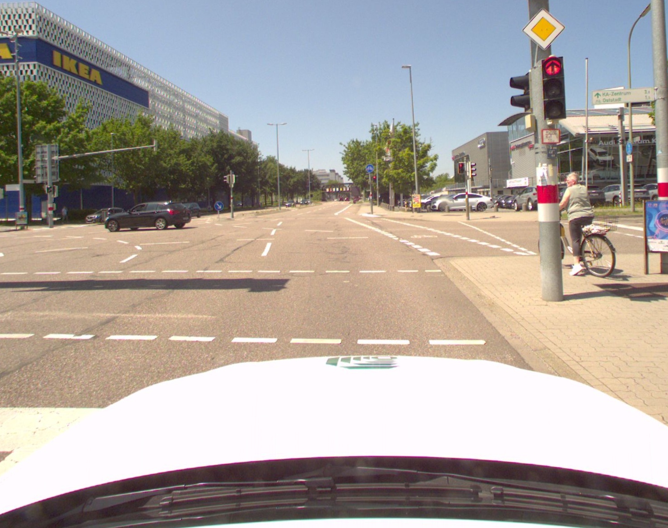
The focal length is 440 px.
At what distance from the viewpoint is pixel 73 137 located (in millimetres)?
45400

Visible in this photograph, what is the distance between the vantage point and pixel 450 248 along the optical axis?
11.3 metres

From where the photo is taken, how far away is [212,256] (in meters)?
11.3

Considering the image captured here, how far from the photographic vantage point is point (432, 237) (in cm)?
1412

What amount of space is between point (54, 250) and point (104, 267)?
559 centimetres

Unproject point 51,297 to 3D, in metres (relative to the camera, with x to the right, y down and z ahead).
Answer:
(-4.26, 0.46, 7.05)

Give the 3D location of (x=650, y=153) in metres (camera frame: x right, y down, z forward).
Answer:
(40.98, -13.80, 52.90)

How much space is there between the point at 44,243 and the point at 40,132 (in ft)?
111

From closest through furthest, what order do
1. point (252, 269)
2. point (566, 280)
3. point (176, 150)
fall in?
point (566, 280) < point (252, 269) < point (176, 150)

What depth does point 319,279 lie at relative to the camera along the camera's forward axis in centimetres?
787

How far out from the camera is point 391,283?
7.45 meters

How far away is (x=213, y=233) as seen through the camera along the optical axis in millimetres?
18990

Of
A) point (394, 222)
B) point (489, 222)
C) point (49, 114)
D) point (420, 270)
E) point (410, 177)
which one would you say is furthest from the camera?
point (49, 114)

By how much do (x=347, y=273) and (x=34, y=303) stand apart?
4.87 m

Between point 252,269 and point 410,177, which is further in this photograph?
point 410,177

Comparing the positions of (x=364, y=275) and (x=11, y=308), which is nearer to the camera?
(x=11, y=308)

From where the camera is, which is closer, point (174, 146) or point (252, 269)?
point (252, 269)

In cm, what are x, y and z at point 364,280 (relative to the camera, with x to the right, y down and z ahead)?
(56, 26, 783)

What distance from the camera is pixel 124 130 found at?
5185 centimetres

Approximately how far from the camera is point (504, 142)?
7115 centimetres

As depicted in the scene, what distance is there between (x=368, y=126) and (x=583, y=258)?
6018cm

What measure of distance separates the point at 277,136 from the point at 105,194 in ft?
134

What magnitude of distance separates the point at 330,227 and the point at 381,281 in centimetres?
1266
